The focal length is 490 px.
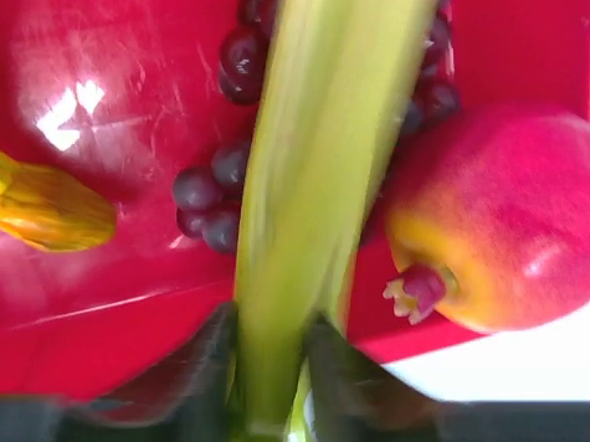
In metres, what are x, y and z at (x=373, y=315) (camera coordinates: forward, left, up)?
(0.186, -0.030, -0.037)

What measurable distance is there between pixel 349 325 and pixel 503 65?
0.12 metres

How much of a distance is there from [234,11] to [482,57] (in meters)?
0.10

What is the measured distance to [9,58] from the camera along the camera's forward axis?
187 mm

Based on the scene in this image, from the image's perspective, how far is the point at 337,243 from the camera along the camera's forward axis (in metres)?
0.12

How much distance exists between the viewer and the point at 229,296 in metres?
0.21

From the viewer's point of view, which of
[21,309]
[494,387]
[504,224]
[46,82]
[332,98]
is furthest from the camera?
[494,387]

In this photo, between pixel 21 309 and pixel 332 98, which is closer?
pixel 332 98

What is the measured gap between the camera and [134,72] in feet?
0.66

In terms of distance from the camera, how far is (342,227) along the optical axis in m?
0.12

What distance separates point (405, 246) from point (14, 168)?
0.453 feet

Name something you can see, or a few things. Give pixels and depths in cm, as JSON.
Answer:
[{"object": "red-yellow fruit", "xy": [514, 221], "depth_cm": 13.9}, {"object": "grapes", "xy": [206, 190], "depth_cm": 19.1}, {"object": "green-white stalk", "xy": [328, 116], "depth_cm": 11.2}]

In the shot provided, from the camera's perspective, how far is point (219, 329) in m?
0.11

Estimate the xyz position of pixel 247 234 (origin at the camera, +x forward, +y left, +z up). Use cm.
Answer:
(12.4, 1.2, -0.3)

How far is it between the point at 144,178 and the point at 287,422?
13.1cm

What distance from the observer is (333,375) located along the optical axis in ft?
0.29

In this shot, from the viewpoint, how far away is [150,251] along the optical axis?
221 millimetres

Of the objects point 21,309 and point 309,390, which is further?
point 21,309
